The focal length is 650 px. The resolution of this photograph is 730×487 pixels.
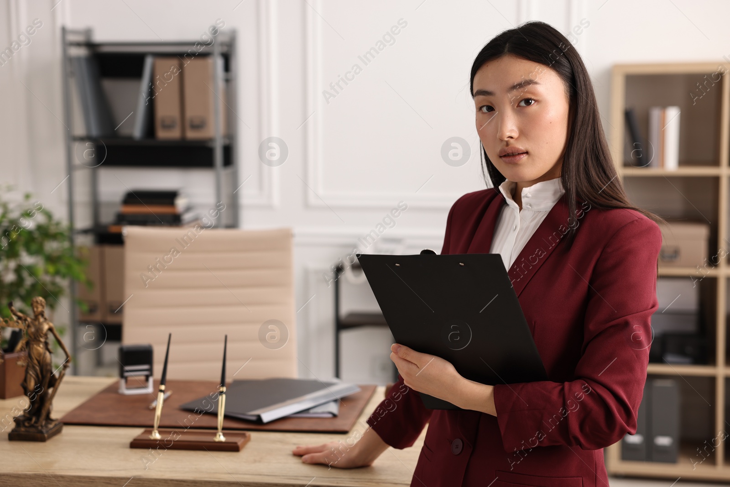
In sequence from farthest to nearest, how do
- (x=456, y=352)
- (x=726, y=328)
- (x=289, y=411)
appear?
(x=726, y=328) → (x=289, y=411) → (x=456, y=352)

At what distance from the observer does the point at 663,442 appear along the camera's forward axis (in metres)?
2.91

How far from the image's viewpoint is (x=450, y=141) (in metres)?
3.24

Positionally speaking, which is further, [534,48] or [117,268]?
[117,268]

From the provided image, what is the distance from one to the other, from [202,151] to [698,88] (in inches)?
96.6

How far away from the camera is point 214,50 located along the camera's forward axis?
3.10 metres

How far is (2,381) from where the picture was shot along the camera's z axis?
5.57 feet

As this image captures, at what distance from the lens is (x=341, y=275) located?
3.38 m

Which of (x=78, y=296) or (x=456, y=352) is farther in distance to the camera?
(x=78, y=296)

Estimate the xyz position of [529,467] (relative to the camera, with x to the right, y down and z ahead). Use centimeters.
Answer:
(26, 36, 103)

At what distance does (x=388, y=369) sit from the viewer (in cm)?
342

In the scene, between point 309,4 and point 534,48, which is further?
point 309,4

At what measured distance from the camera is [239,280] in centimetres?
211

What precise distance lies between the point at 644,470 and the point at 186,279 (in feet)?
7.27

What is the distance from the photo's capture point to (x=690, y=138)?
3111mm

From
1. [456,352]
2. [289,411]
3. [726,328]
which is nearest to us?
[456,352]

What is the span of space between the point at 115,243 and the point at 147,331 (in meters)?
1.48

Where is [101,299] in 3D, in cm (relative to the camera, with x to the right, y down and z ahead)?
(-135, 28, 332)

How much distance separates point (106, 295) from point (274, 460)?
2.31 m

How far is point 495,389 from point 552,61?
1.74ft

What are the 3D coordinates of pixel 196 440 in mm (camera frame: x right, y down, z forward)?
(-354, 415, 1366)

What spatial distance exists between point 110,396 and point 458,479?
1.03 meters

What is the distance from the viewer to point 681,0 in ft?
9.93
